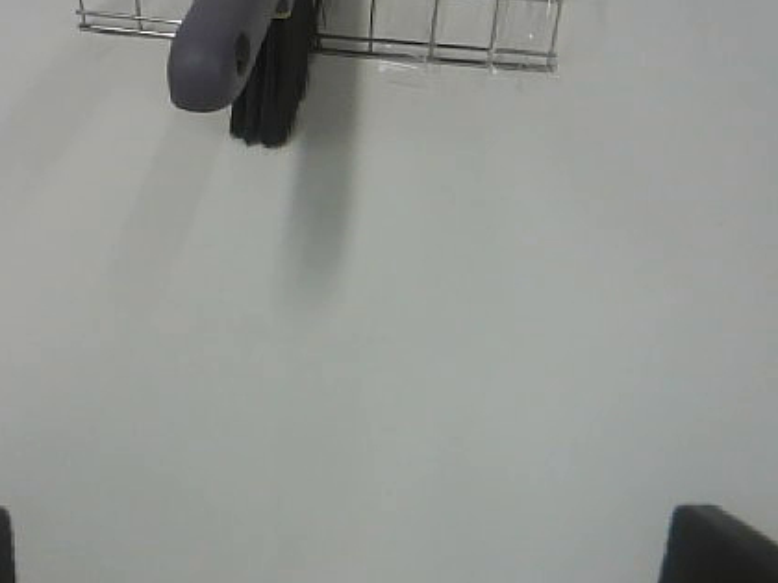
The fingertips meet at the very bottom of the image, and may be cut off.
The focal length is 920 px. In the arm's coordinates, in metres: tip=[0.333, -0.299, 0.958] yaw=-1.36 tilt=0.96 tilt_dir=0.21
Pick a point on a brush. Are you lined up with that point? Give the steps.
Brush: pixel (239, 23)
Where the gripper would land, going straight down: below the image
Error right in the image ≈ -0.035 m
Error up in the image ≈ 0.272 m
Image right, in the arm's axes = (cos(yaw), sin(yaw)) = (cos(-1.36), sin(-1.36)) = (0.209, -0.978)
Image up, in the arm's axes = (-sin(yaw), cos(yaw)) = (0.978, 0.209)
Move = error right × image right + error up × image up = -0.035 × (0.209, -0.978) + 0.272 × (0.978, 0.209) = (0.259, 0.091) m
New position = tip + move = (0.333, -0.299) + (0.259, 0.091) = (0.592, -0.208) m
Distance to move = √(0.259² + 0.091²) = 0.275 m
Lined up (within 0.02 m)? 0.275 ≥ 0.02, so no
